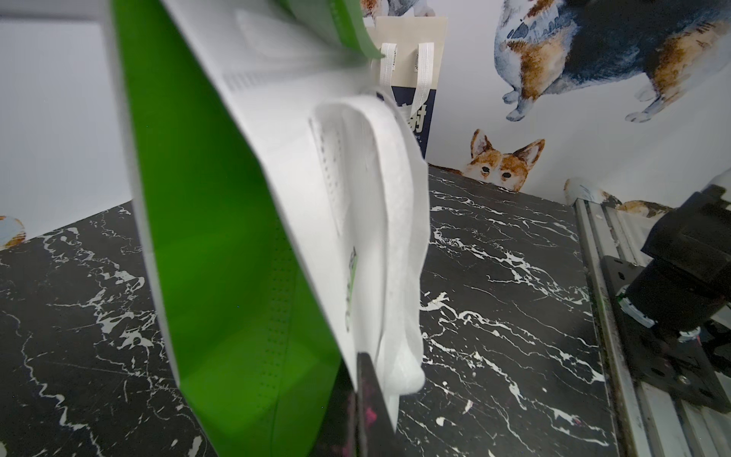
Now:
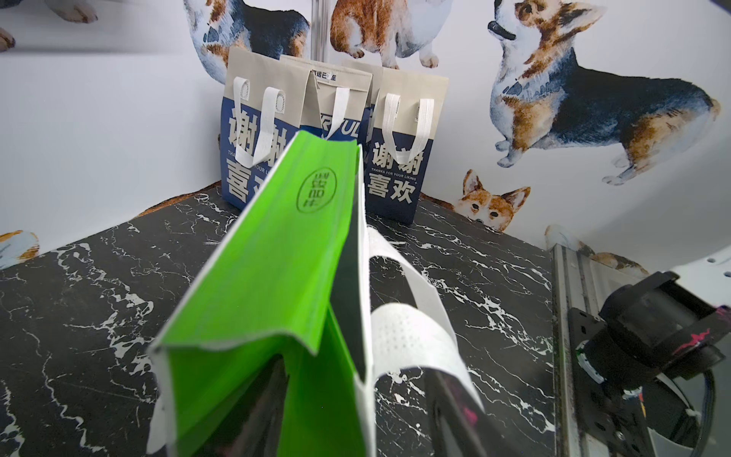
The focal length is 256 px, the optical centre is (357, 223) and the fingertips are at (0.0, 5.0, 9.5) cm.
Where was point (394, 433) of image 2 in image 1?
[418, 393]
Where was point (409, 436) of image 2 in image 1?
[436, 395]
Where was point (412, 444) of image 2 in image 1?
[440, 403]
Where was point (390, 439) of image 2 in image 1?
[413, 399]
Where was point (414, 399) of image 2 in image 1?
[437, 356]
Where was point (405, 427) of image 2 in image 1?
[430, 386]
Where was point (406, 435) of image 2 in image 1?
[432, 394]
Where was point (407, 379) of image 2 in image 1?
[427, 337]
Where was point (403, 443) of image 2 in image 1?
[429, 403]
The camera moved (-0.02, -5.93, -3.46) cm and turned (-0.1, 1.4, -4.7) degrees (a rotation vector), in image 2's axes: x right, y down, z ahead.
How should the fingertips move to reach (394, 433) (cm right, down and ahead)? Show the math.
Same point in image 1: (418, 393)
Lens distortion: small, but non-square pixels can throw off triangulation
Depth ~ 27.2 cm
Right of the camera ~ 3.9 cm
Down from the camera ~ 21.0 cm
Offset = (right, down, depth) - fingertips = (3.9, 21.0, 27.2) - (0.0, 5.0, 9.5) = (3.9, 16.0, 17.7) cm
Between the fingers? no
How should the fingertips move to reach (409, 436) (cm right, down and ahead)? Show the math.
Same point in image 1: (436, 395)
Lens distortion: small, but non-square pixels can throw off triangulation
Depth ~ 27.4 cm
Right of the camera ~ 5.6 cm
Down from the camera ~ 21.5 cm
Offset = (right, down, depth) - fingertips = (5.6, 21.5, 27.4) - (0.0, 5.0, 9.5) = (5.6, 16.5, 17.9) cm
Between the fingers? no
